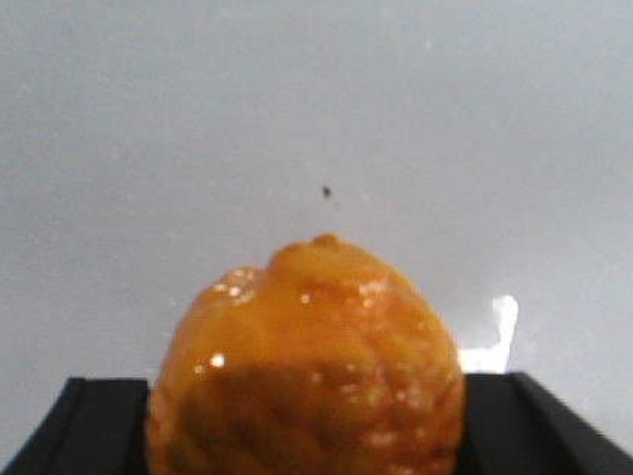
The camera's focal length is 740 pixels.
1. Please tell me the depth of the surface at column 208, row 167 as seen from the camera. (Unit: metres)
0.142 metres
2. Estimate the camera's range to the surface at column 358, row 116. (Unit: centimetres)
14.0 centimetres
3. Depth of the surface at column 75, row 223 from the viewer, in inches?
5.7 inches
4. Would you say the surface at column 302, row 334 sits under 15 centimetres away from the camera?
Yes
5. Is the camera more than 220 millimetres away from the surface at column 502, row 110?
No
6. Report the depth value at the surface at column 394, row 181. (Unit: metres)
0.143 metres
